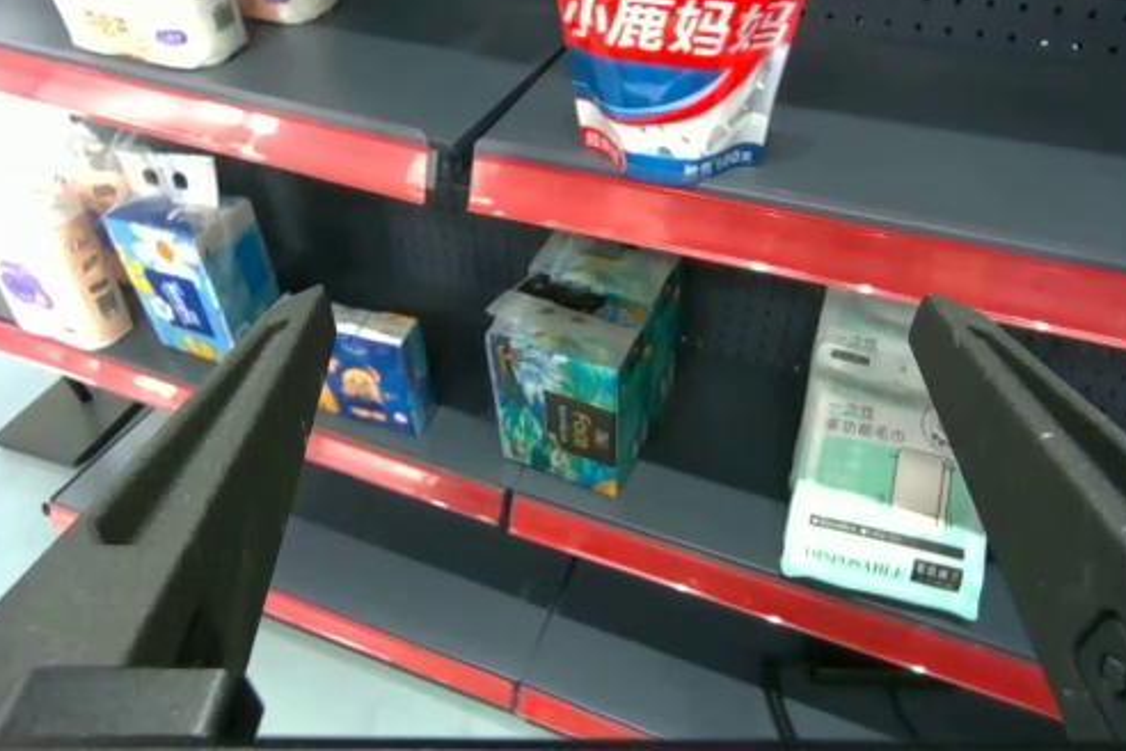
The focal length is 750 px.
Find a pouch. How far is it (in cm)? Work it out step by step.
Pixel: (676, 42)
Endpoints: (568, 56), (788, 56)
Apparent size = 788 - 568 = 220 px
Physical size ≈ 13.1 cm
Depth = focal length · physical size / apparent size = 750 · 13.1 / 220 = 44.7 cm
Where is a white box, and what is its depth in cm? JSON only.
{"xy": [891, 477], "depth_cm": 69.8}
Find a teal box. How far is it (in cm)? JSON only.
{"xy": [577, 362], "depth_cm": 65.6}
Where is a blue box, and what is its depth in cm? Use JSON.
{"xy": [184, 271], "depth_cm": 78.7}
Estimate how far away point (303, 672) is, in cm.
108.7
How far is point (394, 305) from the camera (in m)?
0.927
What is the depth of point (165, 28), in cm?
56.9
